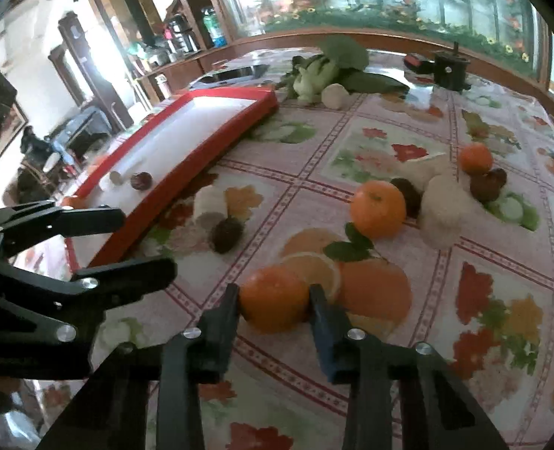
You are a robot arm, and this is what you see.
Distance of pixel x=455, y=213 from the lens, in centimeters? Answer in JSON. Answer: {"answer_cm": 10.6}
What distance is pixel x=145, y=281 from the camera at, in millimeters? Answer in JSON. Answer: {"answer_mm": 89}
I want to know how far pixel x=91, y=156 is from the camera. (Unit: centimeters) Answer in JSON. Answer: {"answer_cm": 277.0}
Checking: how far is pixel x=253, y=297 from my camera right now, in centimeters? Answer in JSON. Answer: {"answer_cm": 10.4}
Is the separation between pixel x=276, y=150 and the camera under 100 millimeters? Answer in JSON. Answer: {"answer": false}
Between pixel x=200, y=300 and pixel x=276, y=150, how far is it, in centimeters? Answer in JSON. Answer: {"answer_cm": 15.1}
